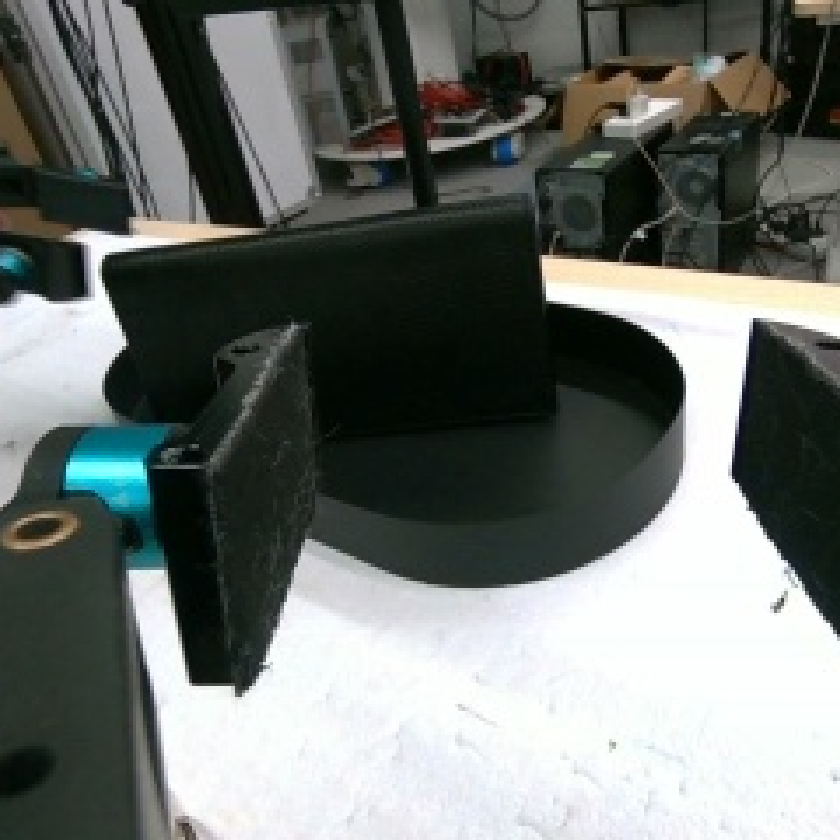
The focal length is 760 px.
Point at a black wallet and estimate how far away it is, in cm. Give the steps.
Location: (411, 288)
Edge pixels: (316, 228), (343, 432)
Apparent size = √((343 - 316)² + (432 - 228)²) = 206 px
Physical size ≈ 9.2 cm
Depth = focal length × physical size / apparent size = 760 × 9.2 / 206 = 33.9 cm
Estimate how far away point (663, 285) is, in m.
0.467
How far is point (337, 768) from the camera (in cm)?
21.4
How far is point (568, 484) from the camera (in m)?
0.299
